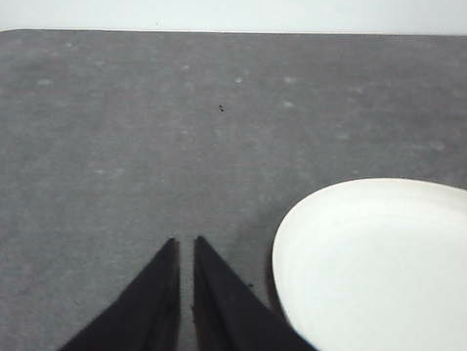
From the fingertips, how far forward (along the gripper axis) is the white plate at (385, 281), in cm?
13.1cm.
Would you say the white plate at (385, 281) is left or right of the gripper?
Right.
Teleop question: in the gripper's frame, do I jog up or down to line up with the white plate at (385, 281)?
Down.
